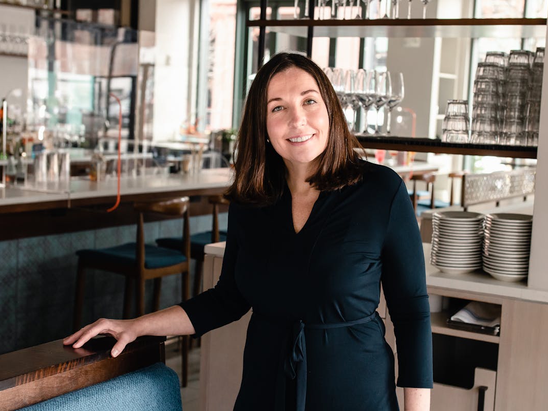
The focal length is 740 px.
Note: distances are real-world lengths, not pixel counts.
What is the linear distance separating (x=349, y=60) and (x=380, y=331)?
25.6 ft

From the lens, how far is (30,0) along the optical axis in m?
7.24

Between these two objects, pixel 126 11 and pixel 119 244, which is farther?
pixel 126 11

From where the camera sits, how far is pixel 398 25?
110 inches

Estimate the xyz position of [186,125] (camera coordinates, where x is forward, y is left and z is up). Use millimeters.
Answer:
(8324, 987, 898)

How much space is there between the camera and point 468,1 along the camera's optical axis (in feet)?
27.8

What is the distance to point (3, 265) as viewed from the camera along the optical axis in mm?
4020

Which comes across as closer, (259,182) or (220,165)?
(259,182)

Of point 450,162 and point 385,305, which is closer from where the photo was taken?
point 385,305

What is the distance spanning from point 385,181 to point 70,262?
319 cm

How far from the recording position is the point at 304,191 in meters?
1.65

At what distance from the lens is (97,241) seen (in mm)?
4578

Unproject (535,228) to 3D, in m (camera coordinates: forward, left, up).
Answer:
(2.31, -0.82, -0.07)

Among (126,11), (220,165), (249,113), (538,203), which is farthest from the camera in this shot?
(126,11)

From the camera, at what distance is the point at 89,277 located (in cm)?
447

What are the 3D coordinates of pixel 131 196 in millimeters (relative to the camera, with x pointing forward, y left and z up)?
(4580, 879, 56)

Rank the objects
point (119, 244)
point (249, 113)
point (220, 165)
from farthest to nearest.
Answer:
point (220, 165)
point (119, 244)
point (249, 113)

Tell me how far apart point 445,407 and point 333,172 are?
1.18 meters

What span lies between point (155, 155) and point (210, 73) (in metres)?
3.69

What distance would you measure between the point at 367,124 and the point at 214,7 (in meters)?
7.07

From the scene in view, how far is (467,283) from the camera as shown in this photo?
238cm

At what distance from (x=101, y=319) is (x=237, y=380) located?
53.7 inches

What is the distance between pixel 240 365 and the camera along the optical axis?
9.03ft
